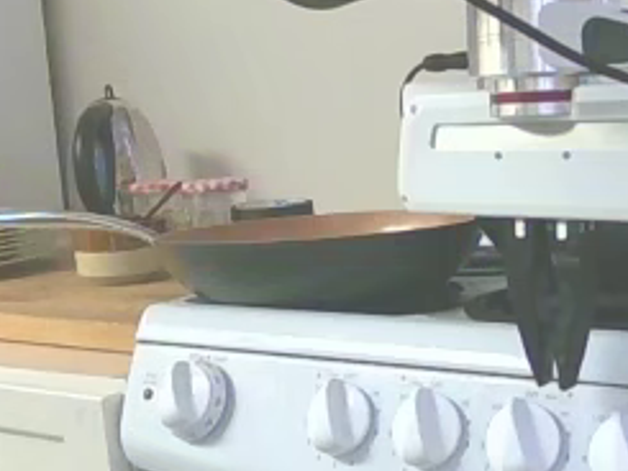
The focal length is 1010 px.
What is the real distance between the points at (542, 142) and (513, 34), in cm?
6.4
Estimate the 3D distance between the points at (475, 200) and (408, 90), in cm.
9.0
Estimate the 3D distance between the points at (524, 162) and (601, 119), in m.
0.053
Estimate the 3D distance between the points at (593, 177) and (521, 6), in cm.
9.7
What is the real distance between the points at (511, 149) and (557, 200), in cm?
4.1
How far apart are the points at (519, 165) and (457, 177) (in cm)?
4.4
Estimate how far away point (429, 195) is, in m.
0.608
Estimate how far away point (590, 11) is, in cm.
52.1
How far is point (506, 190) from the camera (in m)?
0.573
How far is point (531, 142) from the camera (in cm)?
56.2
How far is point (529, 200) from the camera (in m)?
0.565
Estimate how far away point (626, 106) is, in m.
0.520
